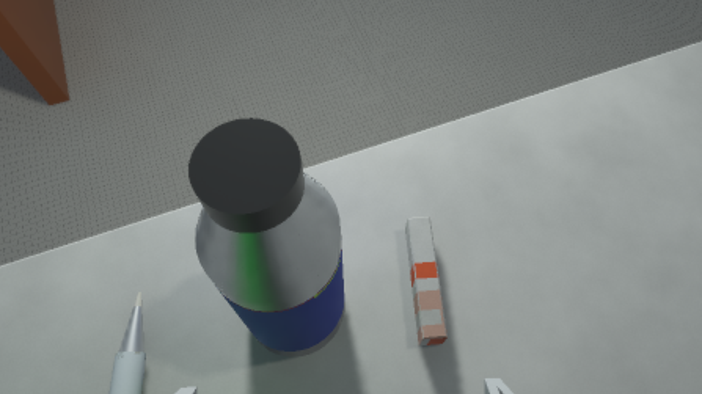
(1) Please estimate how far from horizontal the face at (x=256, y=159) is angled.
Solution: 0°
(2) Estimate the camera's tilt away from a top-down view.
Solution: 26°
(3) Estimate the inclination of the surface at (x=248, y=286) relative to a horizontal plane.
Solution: 69°
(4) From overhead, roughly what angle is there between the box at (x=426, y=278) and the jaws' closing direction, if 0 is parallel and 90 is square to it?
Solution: 86°
